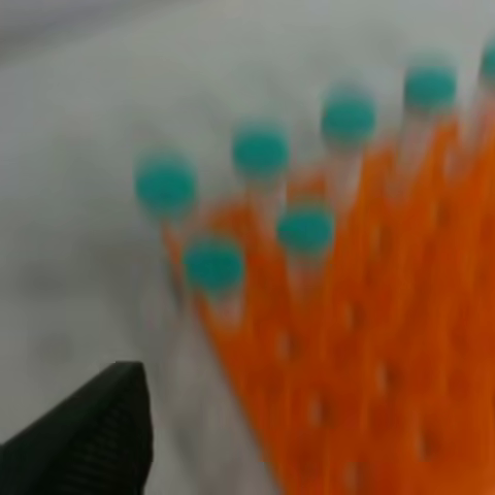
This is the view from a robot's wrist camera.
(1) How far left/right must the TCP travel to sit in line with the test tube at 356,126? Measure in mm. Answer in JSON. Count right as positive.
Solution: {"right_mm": 9}
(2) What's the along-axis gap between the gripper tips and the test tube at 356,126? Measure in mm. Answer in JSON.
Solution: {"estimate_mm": 240}
